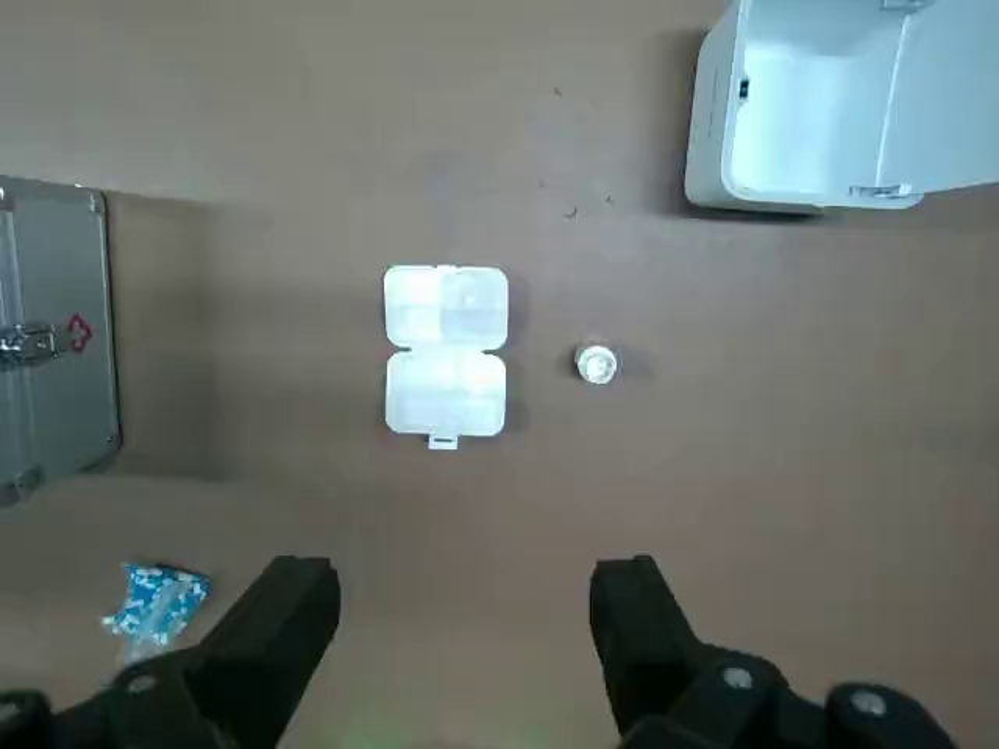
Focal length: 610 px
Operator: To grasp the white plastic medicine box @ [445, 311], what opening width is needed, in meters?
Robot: 0.094 meters.
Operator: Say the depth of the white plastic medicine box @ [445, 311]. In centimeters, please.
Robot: 54.3 centimeters.
